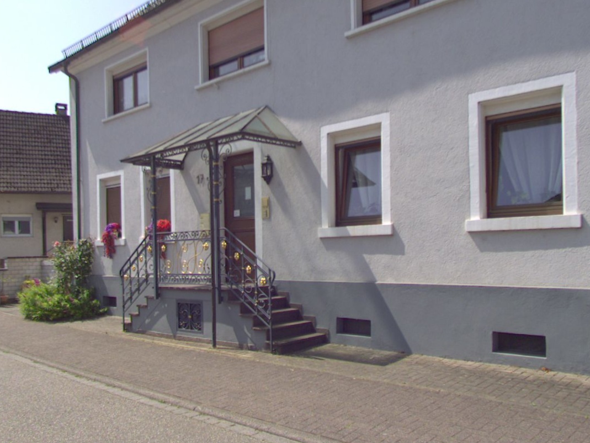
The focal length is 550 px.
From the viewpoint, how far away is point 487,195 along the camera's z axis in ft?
22.5

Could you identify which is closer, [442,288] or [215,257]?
[442,288]

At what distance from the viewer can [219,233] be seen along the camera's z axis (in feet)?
32.5

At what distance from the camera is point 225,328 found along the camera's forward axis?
26.7ft

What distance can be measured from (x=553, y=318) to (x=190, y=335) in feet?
17.1

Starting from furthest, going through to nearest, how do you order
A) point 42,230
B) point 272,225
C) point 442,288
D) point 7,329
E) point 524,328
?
1. point 42,230
2. point 7,329
3. point 272,225
4. point 442,288
5. point 524,328

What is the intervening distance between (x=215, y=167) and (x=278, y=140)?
2052 mm

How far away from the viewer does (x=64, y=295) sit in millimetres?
11994

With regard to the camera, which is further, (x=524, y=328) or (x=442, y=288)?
(x=442, y=288)

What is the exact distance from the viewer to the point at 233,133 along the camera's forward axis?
764cm

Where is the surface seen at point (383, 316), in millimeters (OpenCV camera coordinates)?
(1190, 1254, 7534)

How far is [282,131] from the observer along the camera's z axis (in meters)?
8.84

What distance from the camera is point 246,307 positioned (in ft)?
26.2

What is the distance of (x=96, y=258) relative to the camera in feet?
41.5

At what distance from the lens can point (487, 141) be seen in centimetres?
690

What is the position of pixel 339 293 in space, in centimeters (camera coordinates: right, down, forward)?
(63, 102, 799)

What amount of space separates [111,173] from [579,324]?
9.80m

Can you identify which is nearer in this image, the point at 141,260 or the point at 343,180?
the point at 343,180

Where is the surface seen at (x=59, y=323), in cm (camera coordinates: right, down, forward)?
(-511, 216, 1155)

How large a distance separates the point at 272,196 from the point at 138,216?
388 cm

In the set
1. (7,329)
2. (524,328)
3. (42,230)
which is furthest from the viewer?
(42,230)

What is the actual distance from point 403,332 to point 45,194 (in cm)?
2282

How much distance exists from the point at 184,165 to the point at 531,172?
614 centimetres
